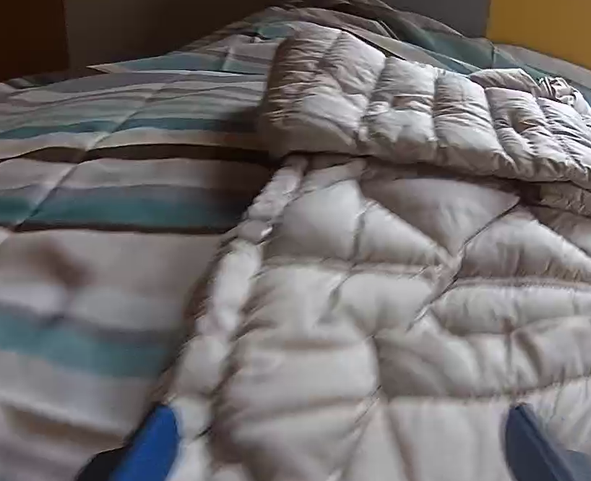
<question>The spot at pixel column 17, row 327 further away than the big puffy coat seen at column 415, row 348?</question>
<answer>Yep.</answer>
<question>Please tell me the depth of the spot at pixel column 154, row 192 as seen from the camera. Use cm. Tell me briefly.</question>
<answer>Somewhere near 27.8 centimeters.</answer>
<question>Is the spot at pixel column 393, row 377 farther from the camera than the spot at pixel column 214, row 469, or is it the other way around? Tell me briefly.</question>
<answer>Farther: the spot at pixel column 393, row 377</answer>
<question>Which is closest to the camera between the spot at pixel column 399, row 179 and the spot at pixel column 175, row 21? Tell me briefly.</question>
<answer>The spot at pixel column 399, row 179 is the nearer one.</answer>
